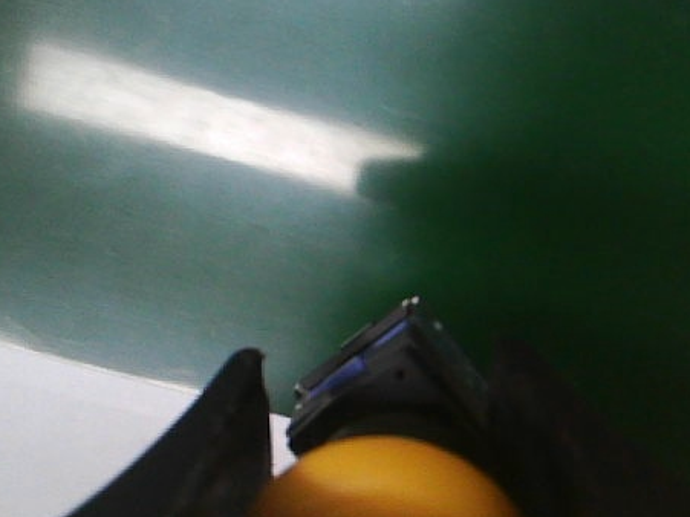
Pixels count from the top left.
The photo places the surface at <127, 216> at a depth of 20.4 cm.
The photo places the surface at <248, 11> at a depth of 19.5 cm.
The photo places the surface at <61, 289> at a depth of 21.0 cm.
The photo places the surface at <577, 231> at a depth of 19.1 cm.
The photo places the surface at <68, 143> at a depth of 20.4 cm.
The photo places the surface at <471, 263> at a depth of 19.5 cm.
